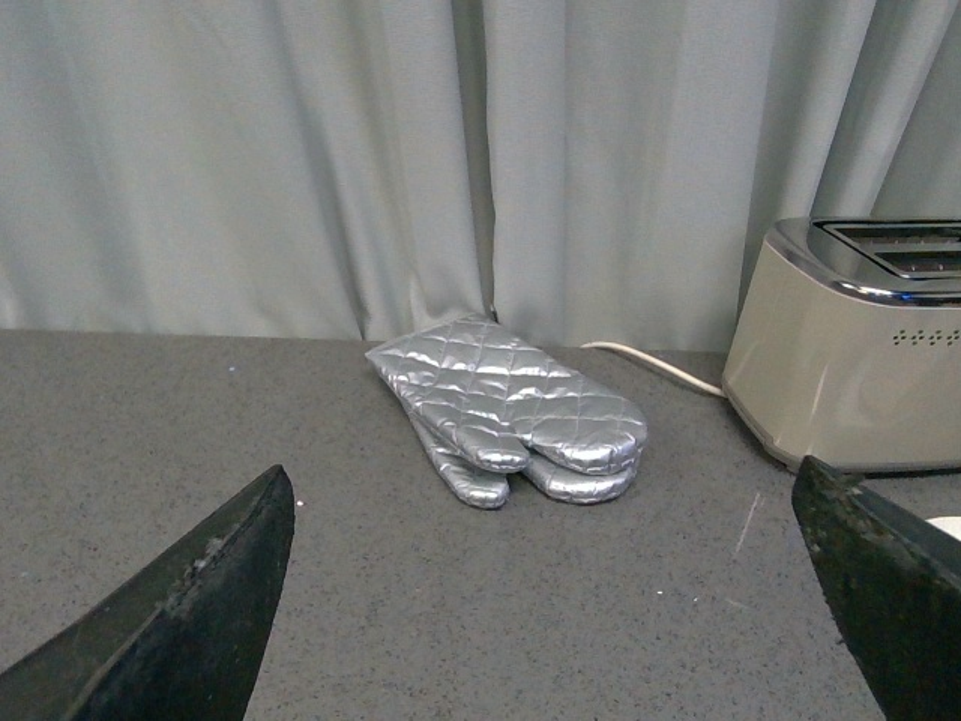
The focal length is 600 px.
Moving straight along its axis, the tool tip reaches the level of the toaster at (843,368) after 312mm.
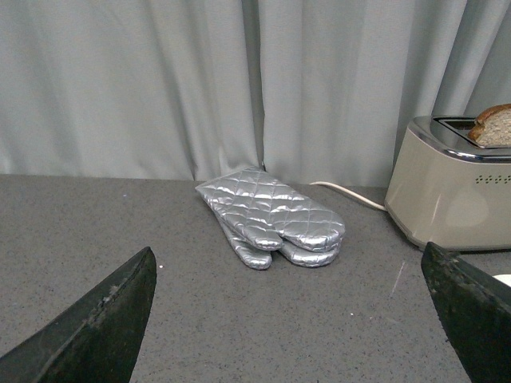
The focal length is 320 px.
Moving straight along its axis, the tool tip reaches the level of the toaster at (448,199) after 313mm.
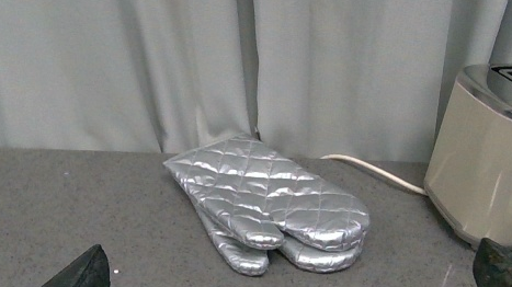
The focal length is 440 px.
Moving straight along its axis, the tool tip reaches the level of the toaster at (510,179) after 313mm.
